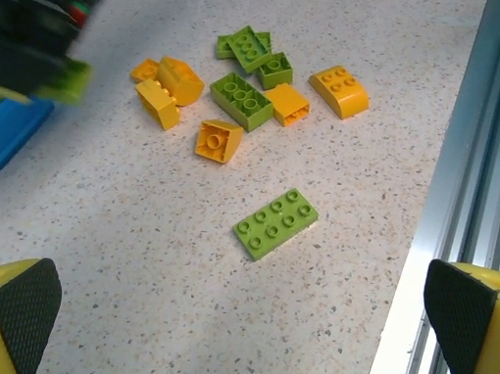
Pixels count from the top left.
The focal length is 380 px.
Is the loose legos @ x=241, y=98 inside 0.1 metres of the manipulator's finger tips?
No
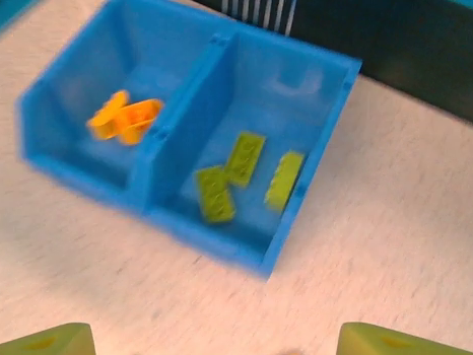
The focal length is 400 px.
Is the orange bricks @ x=125, y=115 inside 0.17 metres of the manipulator's finger tips?
No
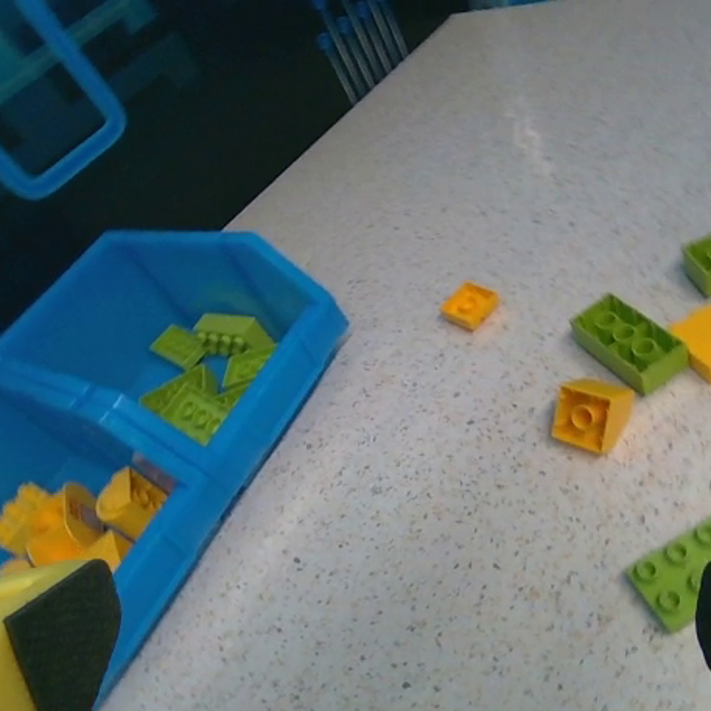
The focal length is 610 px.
Is the tray @ x=274, y=296 inside 0.7 metres of the manipulator's finger tips?
Yes
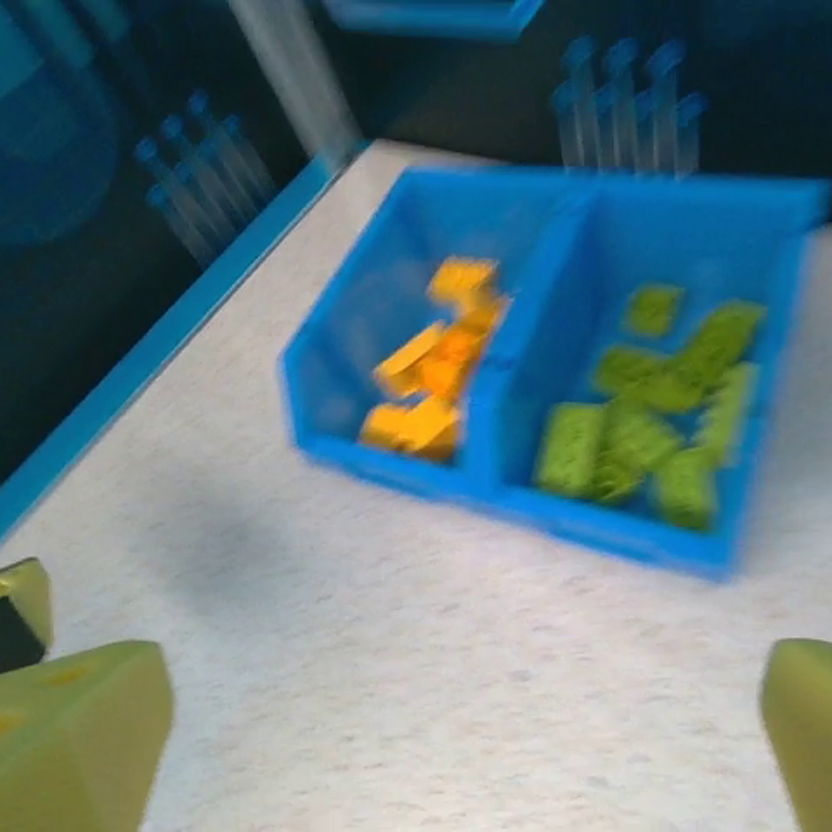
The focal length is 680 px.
Is the tray @ x=418, y=477 inside 0.53 metres of the manipulator's finger tips?
Yes
